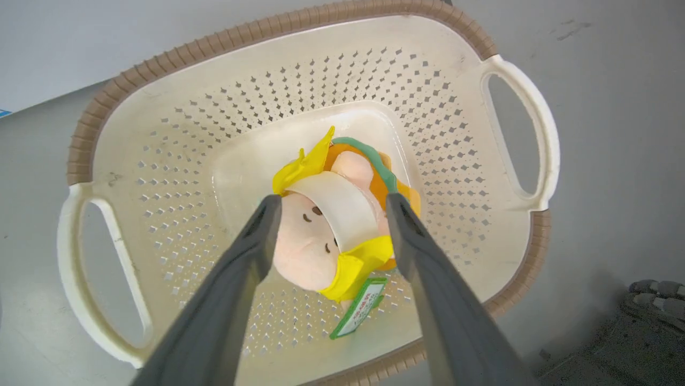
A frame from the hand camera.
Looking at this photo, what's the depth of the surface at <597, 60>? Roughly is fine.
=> 375 millimeters
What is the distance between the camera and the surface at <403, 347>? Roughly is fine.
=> 180 millimeters
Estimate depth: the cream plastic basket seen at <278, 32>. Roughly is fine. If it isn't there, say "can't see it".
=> 171 millimeters
